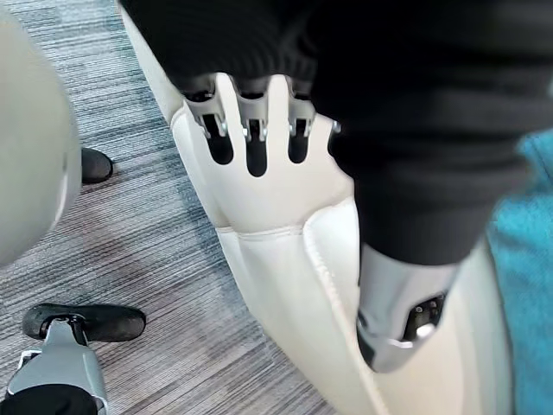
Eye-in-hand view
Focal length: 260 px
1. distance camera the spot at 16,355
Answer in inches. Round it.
approx. 18 inches
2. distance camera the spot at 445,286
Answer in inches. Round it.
approx. 3 inches
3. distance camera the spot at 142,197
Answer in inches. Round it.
approx. 22 inches
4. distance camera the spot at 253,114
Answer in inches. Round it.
approx. 6 inches
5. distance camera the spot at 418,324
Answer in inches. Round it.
approx. 3 inches
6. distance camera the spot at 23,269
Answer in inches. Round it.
approx. 18 inches
